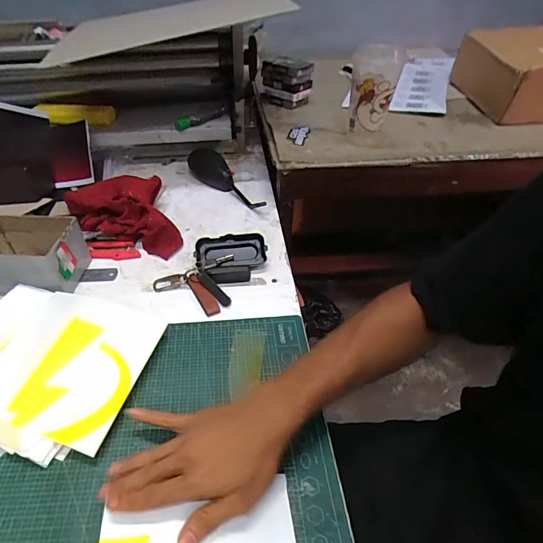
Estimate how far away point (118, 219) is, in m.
0.608
